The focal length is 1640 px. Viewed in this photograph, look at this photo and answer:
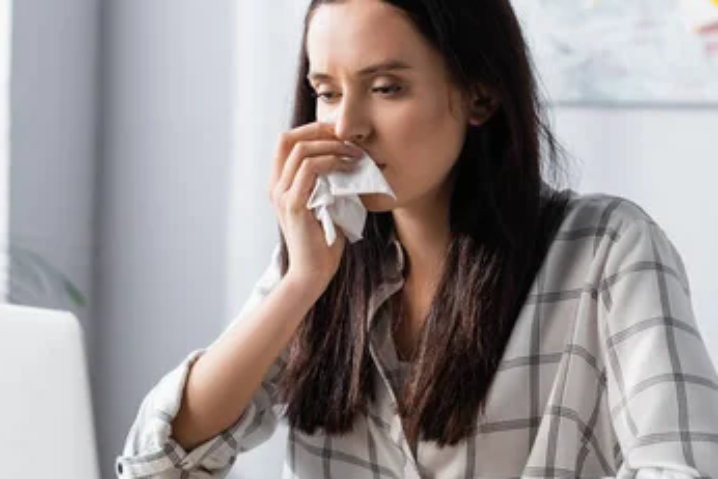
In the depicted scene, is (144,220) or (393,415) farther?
(144,220)

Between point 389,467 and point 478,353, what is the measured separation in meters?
0.17

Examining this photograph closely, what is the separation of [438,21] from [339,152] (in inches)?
6.9

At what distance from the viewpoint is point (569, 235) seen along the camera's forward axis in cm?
178

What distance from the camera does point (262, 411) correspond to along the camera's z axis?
1.82 meters

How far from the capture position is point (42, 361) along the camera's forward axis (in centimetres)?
120

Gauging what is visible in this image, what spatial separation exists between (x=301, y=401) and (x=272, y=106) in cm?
186

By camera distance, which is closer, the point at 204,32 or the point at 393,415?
the point at 393,415

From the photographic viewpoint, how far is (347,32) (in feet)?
5.65

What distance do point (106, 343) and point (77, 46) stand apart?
2.29ft

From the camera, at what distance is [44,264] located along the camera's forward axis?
3.64m

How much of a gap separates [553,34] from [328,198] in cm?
169

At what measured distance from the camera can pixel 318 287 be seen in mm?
1732

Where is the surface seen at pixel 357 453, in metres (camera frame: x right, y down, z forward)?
(0.00, 0.24, 1.82)

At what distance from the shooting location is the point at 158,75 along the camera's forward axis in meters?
3.78

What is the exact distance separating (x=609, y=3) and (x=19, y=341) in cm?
224

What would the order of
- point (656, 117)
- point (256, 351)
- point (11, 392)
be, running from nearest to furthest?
1. point (11, 392)
2. point (256, 351)
3. point (656, 117)

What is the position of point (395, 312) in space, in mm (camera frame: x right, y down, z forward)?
(41, 81, 1848)

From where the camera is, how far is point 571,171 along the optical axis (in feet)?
10.7

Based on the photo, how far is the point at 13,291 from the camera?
3651mm

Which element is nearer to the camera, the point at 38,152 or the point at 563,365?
the point at 563,365

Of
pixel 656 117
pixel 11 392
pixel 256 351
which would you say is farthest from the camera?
pixel 656 117

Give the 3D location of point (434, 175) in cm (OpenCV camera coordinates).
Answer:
(8, -7, 176)
